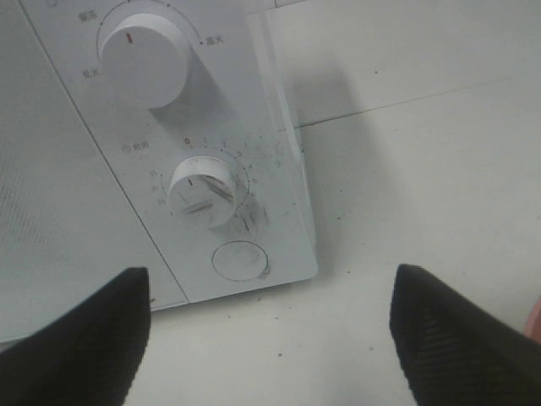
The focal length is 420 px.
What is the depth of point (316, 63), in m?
0.658
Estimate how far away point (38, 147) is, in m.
0.224
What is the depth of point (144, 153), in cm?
22.5
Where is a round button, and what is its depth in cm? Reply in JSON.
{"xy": [241, 260], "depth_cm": 27.2}
